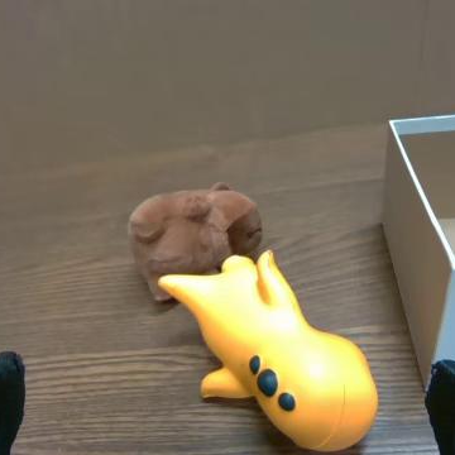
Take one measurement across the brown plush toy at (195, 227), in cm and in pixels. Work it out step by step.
Real span ≈ 10.5 cm
Opposite edges: (135, 261), (248, 198)
Span in pixels = √((248 - 135)² + (261 - 198)²) = 129 px
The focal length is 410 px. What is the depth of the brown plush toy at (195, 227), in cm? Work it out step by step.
Distance = focal length · real span / span in pixels = 410 · 10.5 / 129 = 33.4 cm
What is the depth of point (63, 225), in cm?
48.4
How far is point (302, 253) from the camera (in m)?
0.37
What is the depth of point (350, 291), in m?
0.33
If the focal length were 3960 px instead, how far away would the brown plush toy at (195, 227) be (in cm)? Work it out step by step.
Distance = focal length · real span / span in pixels = 3960 · 10.5 / 129 = 322.3 cm
